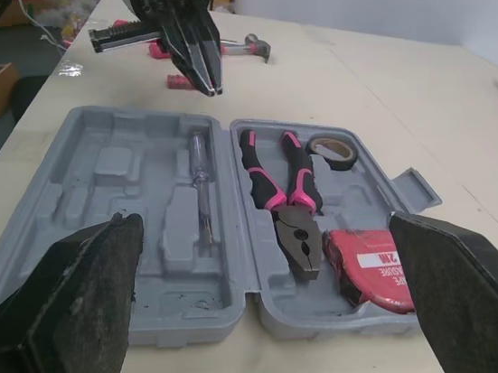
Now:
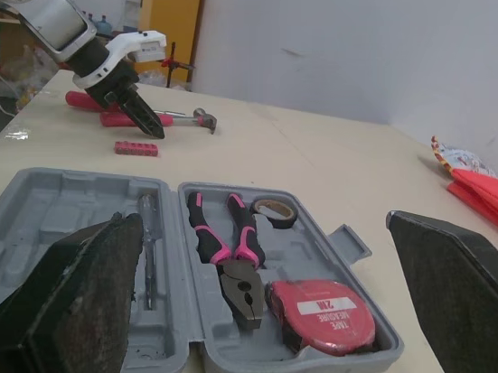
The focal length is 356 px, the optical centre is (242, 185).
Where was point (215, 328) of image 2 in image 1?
[271, 278]
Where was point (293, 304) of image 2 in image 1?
[353, 256]
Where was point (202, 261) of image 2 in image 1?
[257, 206]
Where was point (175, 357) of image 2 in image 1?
[232, 308]
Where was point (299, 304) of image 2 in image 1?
[359, 256]
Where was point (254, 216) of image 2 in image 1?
[310, 156]
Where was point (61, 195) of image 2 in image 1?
[112, 134]
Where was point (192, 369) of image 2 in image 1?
[248, 316]
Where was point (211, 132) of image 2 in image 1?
[265, 61]
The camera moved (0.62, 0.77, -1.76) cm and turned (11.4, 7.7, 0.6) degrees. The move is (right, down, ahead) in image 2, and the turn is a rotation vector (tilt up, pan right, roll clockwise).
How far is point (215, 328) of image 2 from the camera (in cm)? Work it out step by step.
Same point in image 1: (271, 278)
Lens distortion: small
Without the rotation = (271, 278) rotated by (-11.4, -7.7, -0.6) degrees = (225, 359)
Parallax in y = 359 − 328 = 31 px
Pixels from centre = 359 − 185 = 174 px
Depth = (focal length × move down − pixels from centre × move ahead) ÷ parallax = (356 × 0.77 − 174 × (-1.76)) ÷ 31 = (274.12 − (-306.24)) ÷ 31 = 580.36 ÷ 31 = 18.7 cm
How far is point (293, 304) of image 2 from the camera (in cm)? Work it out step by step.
Same point in image 1: (353, 256)
Lens distortion: small
Without the rotation = (353, 256) rotated by (-11.4, -7.7, -0.6) degrees = (308, 329)
Parallax in y = 329 − 304 = 25 px
Pixels from centre = 329 − 185 = 144 px
Depth = (focal length × move down − pixels from centre × move ahead) ÷ parallax = (356 × 0.77 − 144 × (-1.76)) ÷ 25 = (274.12 − (-253.44)) ÷ 25 = 527.56 ÷ 25 = 21.1 cm
